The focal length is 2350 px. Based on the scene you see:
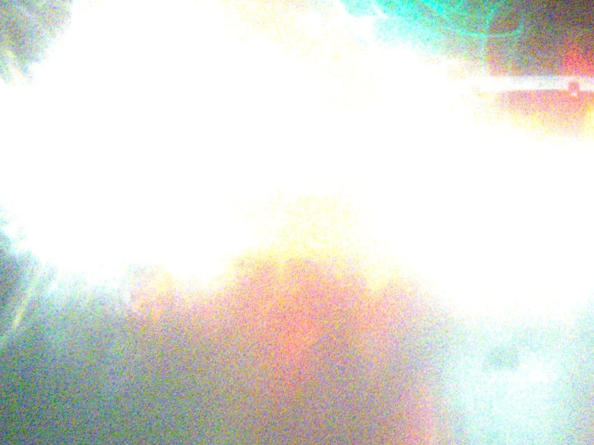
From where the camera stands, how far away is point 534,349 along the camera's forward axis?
1622cm

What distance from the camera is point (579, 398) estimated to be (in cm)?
1623

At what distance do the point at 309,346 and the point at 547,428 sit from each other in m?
1.74

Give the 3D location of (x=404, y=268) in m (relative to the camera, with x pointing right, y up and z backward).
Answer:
(0.75, -0.31, -16.40)

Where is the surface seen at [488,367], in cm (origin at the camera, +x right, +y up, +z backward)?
(132, -99, -1620)

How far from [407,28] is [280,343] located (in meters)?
2.34

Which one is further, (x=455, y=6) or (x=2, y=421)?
(x=455, y=6)

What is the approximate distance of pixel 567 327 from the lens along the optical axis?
1622 cm

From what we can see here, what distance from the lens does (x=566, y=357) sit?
53.2 feet

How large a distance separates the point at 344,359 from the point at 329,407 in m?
0.35

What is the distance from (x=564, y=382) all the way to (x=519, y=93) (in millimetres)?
2017

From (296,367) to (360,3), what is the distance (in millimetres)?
2538

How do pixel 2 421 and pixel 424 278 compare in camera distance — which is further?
pixel 424 278

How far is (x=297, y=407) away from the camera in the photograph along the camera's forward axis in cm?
1621

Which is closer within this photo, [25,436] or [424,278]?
[25,436]

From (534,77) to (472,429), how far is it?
2471mm

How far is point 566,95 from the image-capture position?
16269mm

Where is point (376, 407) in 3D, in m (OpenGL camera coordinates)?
(0.55, -1.27, -16.28)

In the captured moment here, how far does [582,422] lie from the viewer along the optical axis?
16208 millimetres

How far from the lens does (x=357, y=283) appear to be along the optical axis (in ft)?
53.5

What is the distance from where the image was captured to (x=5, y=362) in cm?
1495
